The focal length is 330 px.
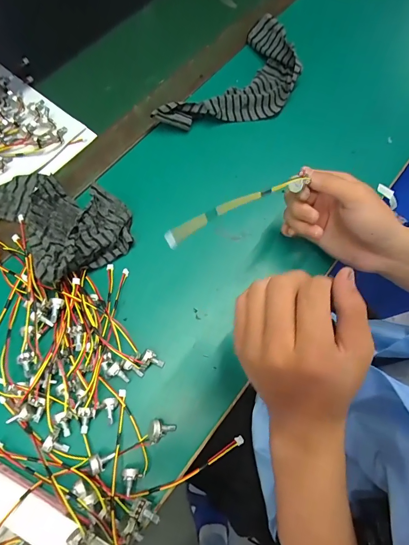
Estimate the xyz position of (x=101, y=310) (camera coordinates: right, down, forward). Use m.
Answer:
(-0.110, 0.041, 0.350)

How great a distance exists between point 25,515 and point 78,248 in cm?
24.6

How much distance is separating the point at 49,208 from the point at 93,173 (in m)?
0.088

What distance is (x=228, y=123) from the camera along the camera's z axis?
46.5 cm

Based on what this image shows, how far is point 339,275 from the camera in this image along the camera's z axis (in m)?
0.226

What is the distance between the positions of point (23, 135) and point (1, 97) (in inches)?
2.74

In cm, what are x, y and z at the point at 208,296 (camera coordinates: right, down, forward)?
(0.5, 2.8, 38.0)

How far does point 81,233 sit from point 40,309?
9.1 cm

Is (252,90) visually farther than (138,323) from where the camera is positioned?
Yes

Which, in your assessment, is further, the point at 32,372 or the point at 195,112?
the point at 195,112

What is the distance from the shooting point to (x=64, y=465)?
0.311 m

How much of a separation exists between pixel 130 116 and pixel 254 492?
0.560 metres

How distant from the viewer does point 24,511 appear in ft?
0.926

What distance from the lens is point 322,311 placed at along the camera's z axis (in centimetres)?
21.2

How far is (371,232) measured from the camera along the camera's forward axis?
12.24 inches

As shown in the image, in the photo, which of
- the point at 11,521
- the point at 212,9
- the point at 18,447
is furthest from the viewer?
the point at 212,9

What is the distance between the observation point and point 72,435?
32.3cm

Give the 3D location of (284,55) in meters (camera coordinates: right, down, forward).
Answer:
(0.115, -0.315, 0.474)

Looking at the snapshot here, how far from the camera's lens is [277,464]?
0.844 ft

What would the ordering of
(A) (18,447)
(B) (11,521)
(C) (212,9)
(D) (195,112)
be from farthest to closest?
1. (C) (212,9)
2. (D) (195,112)
3. (A) (18,447)
4. (B) (11,521)

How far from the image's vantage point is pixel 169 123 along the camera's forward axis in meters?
0.444

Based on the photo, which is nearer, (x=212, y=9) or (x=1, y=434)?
(x=1, y=434)

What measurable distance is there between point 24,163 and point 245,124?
1.014 ft
